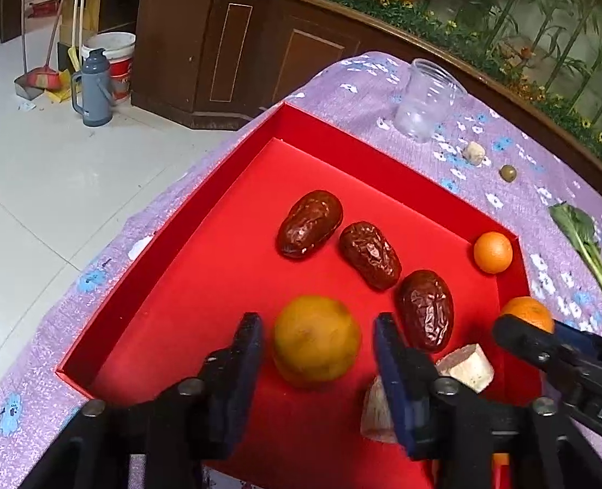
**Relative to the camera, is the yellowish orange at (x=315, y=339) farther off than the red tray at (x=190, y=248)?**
nope

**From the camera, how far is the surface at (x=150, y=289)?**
154 mm

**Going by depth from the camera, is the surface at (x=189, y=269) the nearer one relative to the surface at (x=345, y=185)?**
yep

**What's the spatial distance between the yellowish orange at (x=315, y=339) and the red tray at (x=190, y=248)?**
92 mm

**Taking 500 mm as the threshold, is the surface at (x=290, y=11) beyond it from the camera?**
yep

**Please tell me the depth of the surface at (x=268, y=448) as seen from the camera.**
128 mm

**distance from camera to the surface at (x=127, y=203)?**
1122 mm

